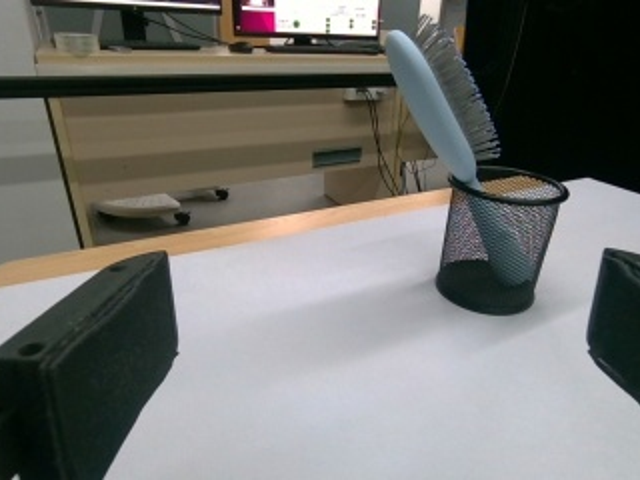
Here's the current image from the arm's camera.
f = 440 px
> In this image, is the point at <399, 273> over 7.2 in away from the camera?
yes
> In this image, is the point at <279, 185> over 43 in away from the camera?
yes
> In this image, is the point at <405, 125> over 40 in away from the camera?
yes
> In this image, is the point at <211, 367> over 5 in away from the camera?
yes
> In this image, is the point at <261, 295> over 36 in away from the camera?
no
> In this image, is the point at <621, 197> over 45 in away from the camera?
no
